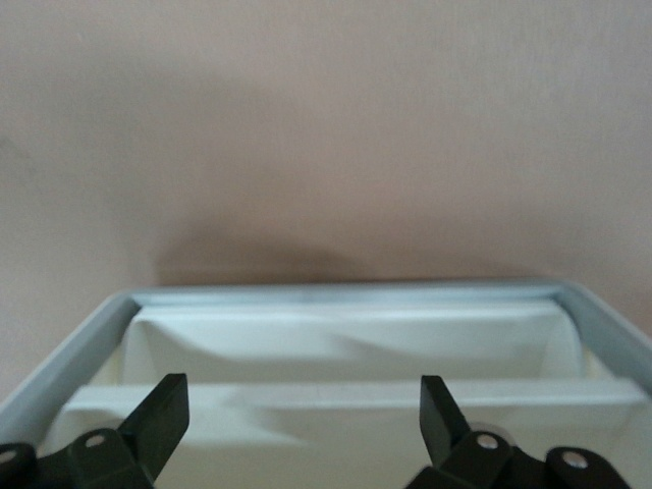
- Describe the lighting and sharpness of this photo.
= The light is dim and warm with soft shadows on the background, and the picture looks somewhat soft and grainy.
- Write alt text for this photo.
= Two black gripper fingers reach toward a whitish container with a grey-blue rim in front of a plain beige-brown surface.
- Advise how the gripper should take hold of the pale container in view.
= Close the fingers gently on its raised rim or inner divider, keeping clear of the wall behind it.
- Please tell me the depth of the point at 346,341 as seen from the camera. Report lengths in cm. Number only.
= 23.5
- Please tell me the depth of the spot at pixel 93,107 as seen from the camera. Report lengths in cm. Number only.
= 21.2
